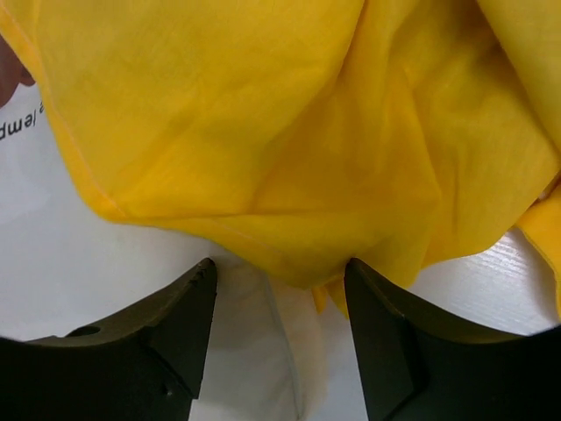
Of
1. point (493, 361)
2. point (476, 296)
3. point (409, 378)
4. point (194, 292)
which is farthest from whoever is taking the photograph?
point (476, 296)

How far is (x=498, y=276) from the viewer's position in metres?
0.17

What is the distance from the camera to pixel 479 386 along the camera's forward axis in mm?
52

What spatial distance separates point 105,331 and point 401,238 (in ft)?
0.34

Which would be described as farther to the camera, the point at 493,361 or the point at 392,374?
the point at 392,374

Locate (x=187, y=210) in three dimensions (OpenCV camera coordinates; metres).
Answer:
(-0.039, -0.001, 0.135)

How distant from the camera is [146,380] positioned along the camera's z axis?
0.07 m

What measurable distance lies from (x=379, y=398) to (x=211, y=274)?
74 mm

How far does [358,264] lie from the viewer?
132 mm

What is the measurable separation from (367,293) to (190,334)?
0.06m

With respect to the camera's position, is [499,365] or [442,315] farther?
[442,315]

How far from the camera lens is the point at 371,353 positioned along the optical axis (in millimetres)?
105

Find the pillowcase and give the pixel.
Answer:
(246, 132)

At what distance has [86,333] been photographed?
0.07 metres

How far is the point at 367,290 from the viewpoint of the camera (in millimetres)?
109

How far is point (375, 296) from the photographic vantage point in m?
0.10

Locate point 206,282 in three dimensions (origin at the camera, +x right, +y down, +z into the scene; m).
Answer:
(-0.029, 0.026, 0.127)

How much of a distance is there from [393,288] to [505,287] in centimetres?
10.5
